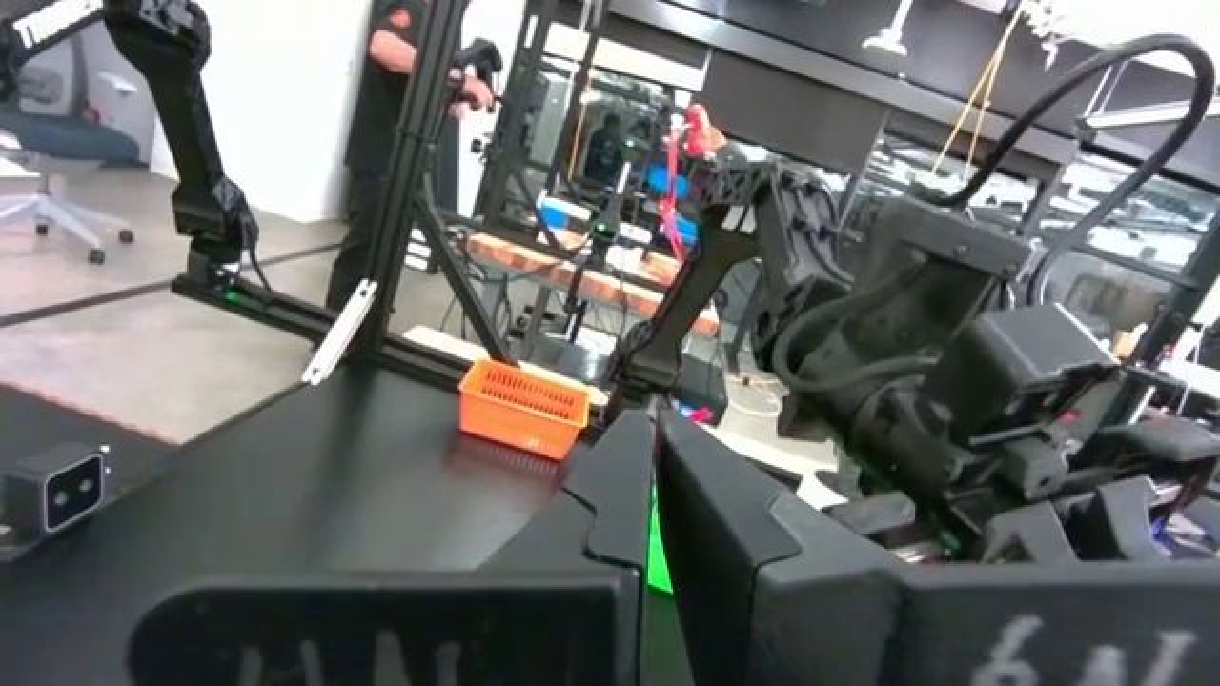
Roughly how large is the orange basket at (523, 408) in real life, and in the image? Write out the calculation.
Physical size ~ 14.9 cm
Opposite edges: (460, 390), (584, 428)
Size in the image = sqrt((584 - 460)**2 + (428 - 390)**2) = 130 px
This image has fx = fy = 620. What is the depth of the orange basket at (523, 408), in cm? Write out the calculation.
Depth = focal length * physical size / size in the image = 620 * 14.9 / 130 = 71.1 cm
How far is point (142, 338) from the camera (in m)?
2.325
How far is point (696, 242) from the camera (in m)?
0.646
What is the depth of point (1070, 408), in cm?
24.1
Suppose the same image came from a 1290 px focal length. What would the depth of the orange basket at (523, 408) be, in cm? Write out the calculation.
Depth = focal length * physical size / size in the image = 1290 * 14.9 / 130 = 147.9 cm
